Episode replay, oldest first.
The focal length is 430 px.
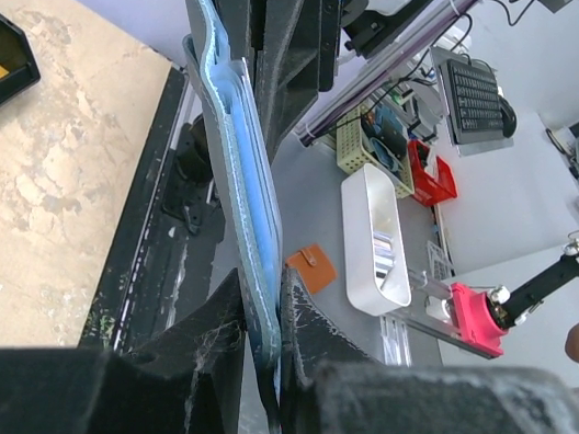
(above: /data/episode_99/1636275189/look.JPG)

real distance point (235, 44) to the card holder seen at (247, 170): 9.0 cm
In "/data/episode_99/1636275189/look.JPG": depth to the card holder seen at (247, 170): 10.0 cm
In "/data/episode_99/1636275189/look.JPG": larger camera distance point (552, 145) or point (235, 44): point (552, 145)
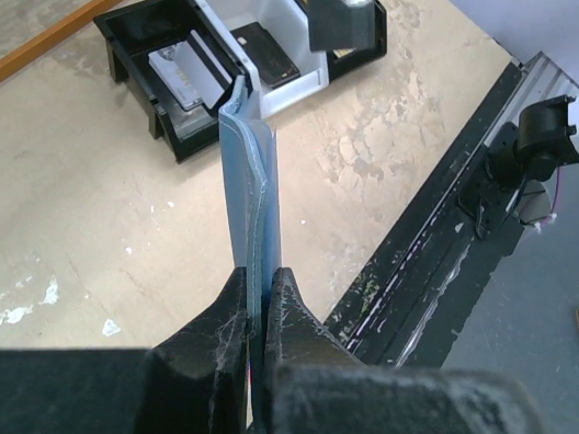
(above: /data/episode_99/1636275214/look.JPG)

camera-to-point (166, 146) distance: 52.7 cm
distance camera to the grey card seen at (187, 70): 55.2 cm
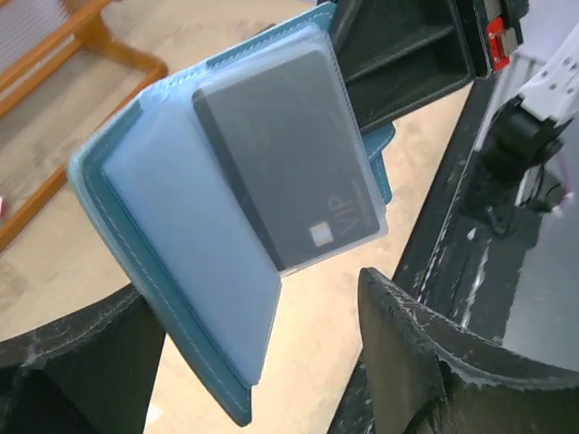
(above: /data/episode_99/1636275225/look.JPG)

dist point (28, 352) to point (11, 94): 75.3 cm
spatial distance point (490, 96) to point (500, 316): 40.9 cm
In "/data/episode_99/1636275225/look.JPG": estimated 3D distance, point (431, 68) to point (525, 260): 49.2 cm
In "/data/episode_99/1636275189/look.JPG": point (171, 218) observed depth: 64.9 cm
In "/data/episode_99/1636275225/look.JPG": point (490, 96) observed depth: 74.9 cm
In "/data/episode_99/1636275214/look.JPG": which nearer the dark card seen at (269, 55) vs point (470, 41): the dark card seen at (269, 55)
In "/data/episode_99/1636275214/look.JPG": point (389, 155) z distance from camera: 61.7 cm
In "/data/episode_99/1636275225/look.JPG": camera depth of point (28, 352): 7.5 cm
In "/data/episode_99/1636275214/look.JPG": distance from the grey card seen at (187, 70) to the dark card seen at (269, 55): 12.1 cm
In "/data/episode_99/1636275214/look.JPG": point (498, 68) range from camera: 74.4 cm
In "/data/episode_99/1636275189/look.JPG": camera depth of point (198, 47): 12.8 cm
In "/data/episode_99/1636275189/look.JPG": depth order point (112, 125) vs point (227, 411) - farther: point (112, 125)
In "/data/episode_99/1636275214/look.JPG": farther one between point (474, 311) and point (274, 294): point (474, 311)
